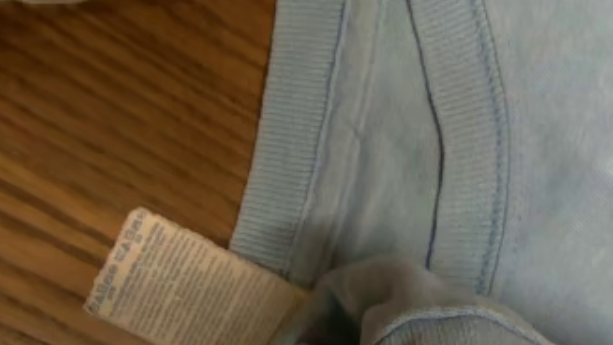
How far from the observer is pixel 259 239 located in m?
0.147

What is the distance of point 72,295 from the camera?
0.147 meters

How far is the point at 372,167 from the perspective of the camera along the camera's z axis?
14.6 centimetres

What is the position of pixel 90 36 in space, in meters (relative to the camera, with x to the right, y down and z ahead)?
(-0.046, -0.030, 0.145)

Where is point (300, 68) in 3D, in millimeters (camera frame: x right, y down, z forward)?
(-1, -24, 145)

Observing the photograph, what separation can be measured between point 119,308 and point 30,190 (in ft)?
0.106

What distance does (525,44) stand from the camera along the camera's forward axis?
0.146 metres

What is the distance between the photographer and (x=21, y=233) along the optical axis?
14.7cm

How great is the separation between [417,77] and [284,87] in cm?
3.2

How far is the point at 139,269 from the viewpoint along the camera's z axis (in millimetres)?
147

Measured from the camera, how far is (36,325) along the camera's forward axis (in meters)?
0.147

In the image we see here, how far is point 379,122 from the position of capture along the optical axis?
0.146 metres

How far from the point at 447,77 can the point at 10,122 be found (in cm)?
9.9

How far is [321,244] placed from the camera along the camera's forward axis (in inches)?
5.79

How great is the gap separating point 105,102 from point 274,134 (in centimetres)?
3.7

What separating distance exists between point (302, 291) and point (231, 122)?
0.043 meters

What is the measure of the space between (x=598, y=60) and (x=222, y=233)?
4.04 inches

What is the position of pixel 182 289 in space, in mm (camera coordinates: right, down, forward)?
(-28, 27, 147)
